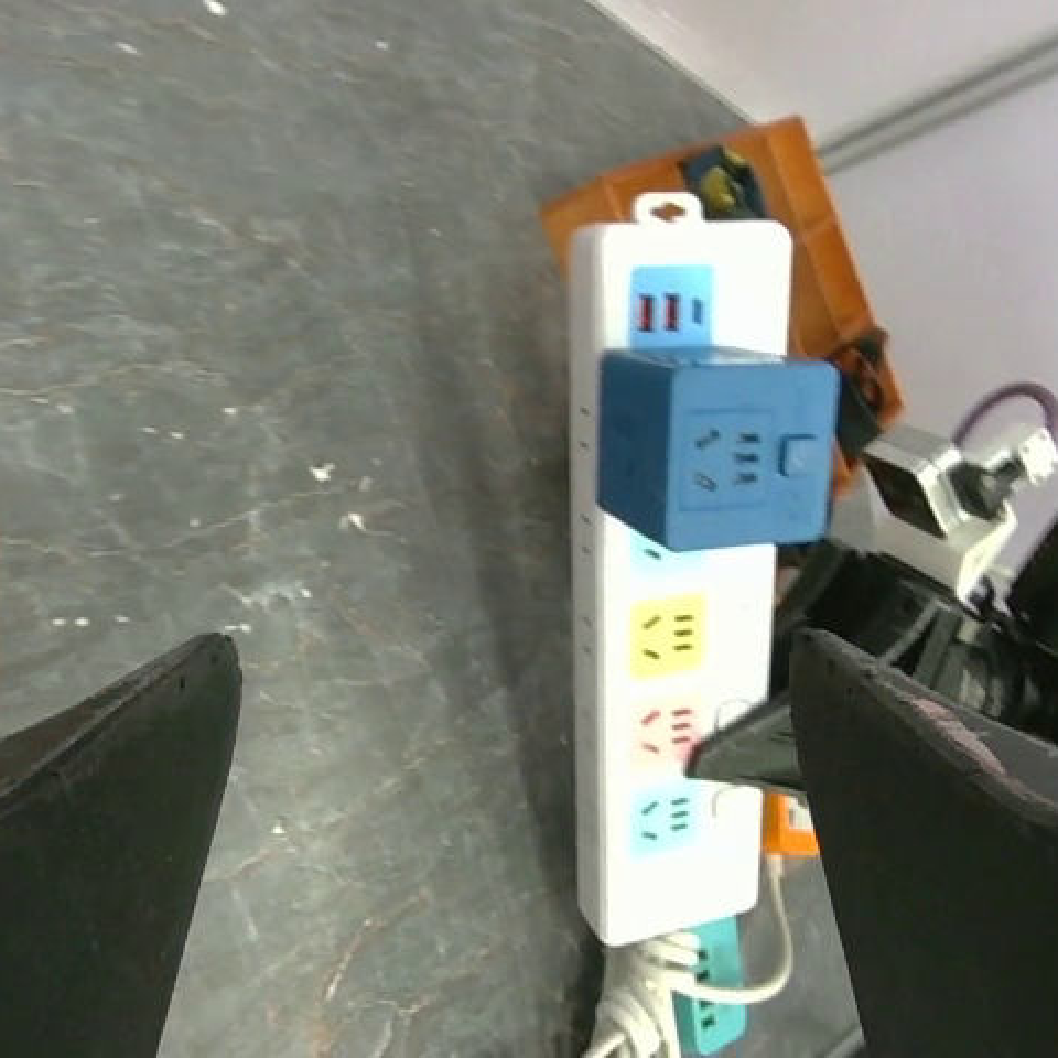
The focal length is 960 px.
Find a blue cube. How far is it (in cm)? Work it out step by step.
Location: (717, 417)
Opposite edges: (600, 449), (829, 449)
Apparent size = 829 − 600 = 229 px
Actual size ≈ 7.4 cm
Distance = focal length × actual size ÷ apparent size = 960 × 7.4 ÷ 229 = 31.0 cm
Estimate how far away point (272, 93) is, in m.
0.41
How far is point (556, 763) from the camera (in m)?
0.47
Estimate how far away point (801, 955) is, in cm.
60.7
